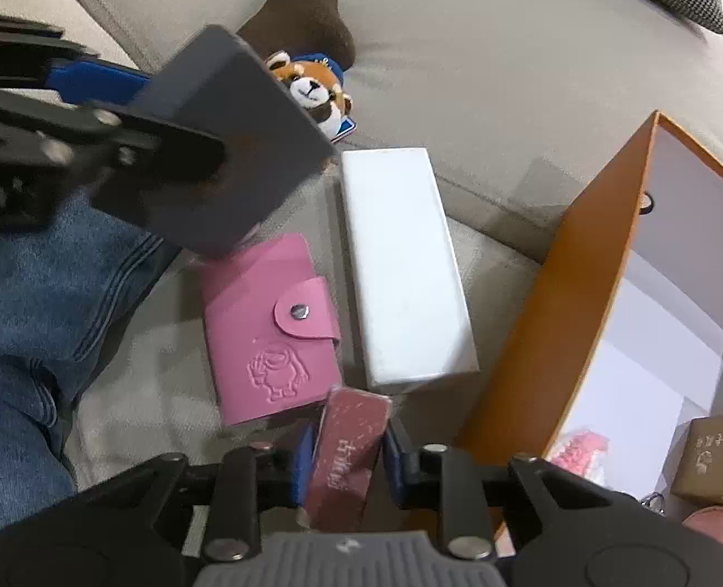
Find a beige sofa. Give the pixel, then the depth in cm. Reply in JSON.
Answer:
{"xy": [495, 69], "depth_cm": 31.6}

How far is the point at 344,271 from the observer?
257mm

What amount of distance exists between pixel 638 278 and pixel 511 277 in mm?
102

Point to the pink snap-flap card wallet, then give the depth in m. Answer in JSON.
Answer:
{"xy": [268, 335], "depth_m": 0.230}

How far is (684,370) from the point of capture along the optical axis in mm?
232

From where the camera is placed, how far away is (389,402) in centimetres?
13.6

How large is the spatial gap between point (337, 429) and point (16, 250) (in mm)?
197

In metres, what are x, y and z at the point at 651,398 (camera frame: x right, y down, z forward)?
(0.201, 0.067, 0.226)

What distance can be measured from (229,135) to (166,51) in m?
0.265

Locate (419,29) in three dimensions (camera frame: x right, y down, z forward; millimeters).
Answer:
(57, -259, 340)

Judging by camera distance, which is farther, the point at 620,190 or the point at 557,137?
the point at 557,137

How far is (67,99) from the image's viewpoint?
0.341ft

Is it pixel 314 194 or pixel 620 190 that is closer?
pixel 620 190

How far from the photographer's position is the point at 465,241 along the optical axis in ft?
0.882

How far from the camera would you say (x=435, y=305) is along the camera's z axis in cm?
22.0

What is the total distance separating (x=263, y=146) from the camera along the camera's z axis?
0.450 feet

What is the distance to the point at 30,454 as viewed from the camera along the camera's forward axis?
163mm

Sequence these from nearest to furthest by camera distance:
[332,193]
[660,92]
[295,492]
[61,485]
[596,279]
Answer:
[295,492], [596,279], [61,485], [332,193], [660,92]

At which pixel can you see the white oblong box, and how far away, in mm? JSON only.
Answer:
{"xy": [404, 274], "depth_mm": 227}
